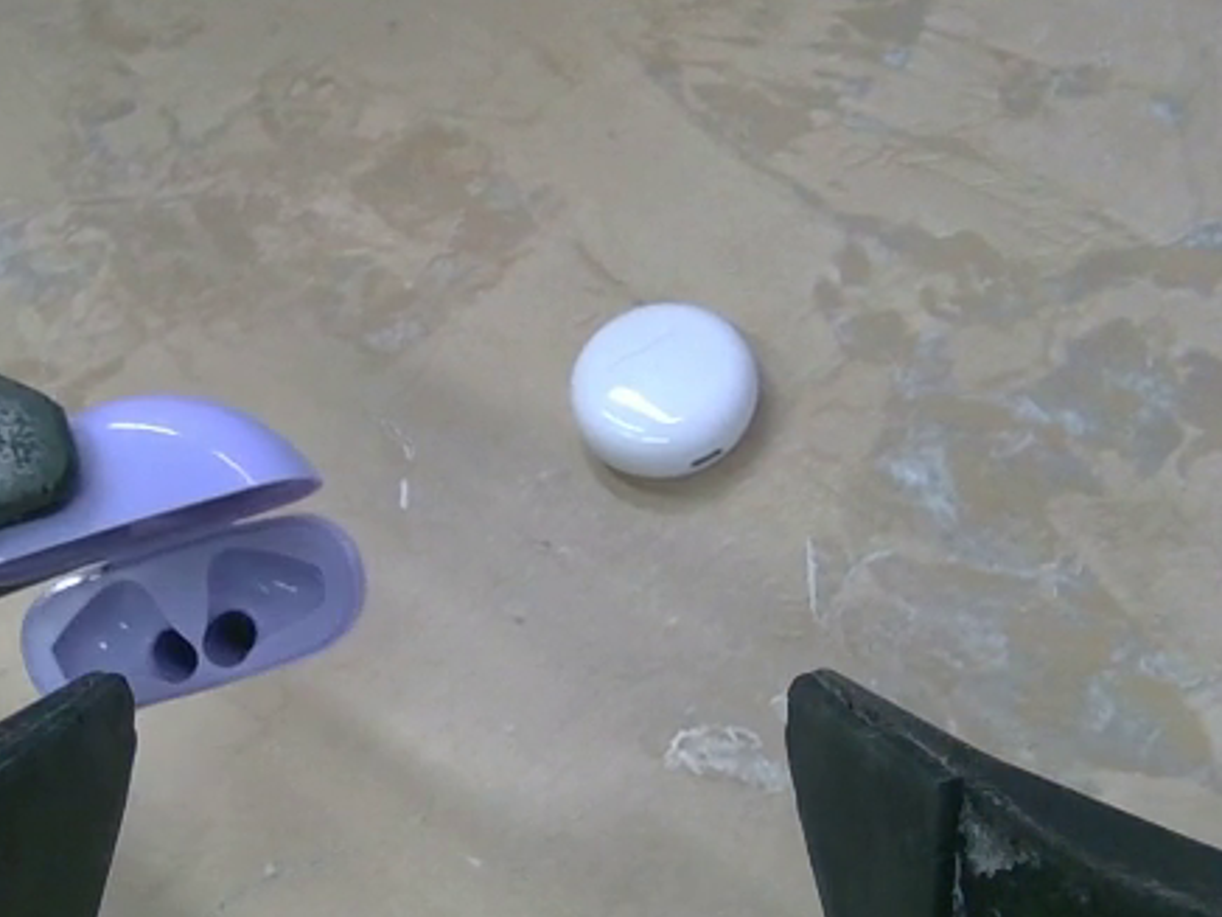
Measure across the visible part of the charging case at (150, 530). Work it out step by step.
Real span ≈ 3.9 cm
Endpoints: (106, 404), (205, 687)
Apparent span = √((205 - 106)² + (687 - 404)²) = 300 px
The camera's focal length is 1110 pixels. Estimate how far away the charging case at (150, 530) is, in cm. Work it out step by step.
Distance = focal length · real span / apparent span = 1110 · 3.9 / 300 = 14.4 cm
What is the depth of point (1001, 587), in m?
0.262
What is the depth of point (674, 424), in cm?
28.0
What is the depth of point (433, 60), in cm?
38.8
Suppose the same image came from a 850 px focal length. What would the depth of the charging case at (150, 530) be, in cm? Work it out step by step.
Distance = focal length · real span / apparent span = 850 · 3.9 / 300 = 11.1 cm
